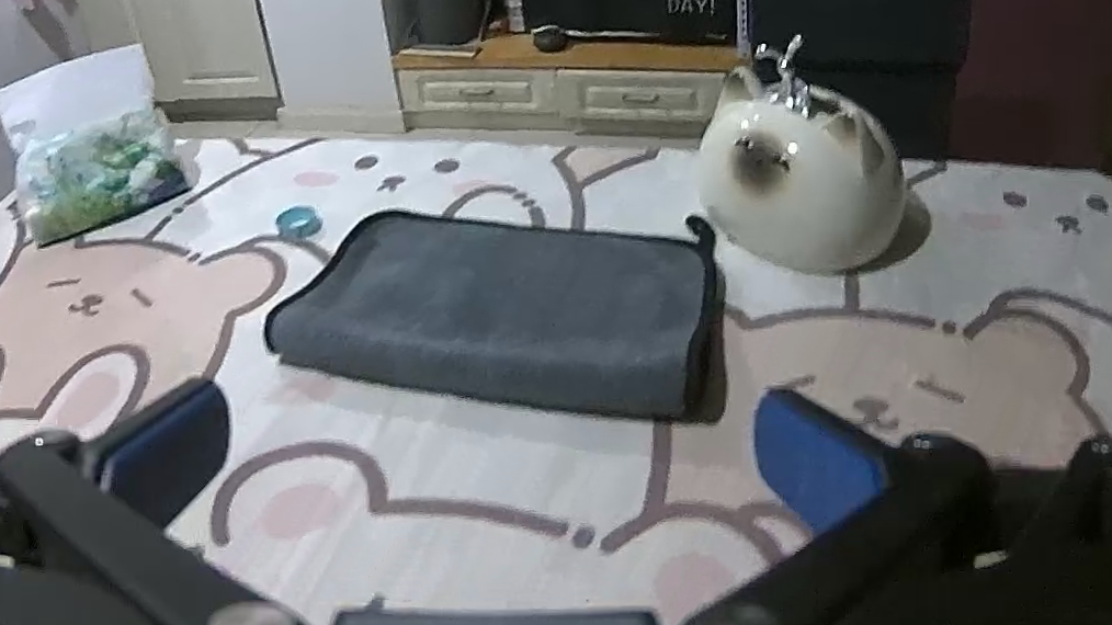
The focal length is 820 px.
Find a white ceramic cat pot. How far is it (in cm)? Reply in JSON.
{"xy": [796, 169], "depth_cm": 55.9}
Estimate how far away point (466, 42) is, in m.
2.469
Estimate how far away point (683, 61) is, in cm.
222.6
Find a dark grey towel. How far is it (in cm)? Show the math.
Pixel: (546, 318)
Edges: (275, 309), (716, 319)
Size in pixels = √((716 - 275)² + (319 - 309)²) = 441 px
True size ≈ 30.7 cm
Depth = focal length × true size / size in pixels = 820 × 30.7 / 441 = 57.1 cm
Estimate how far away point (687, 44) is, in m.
2.262
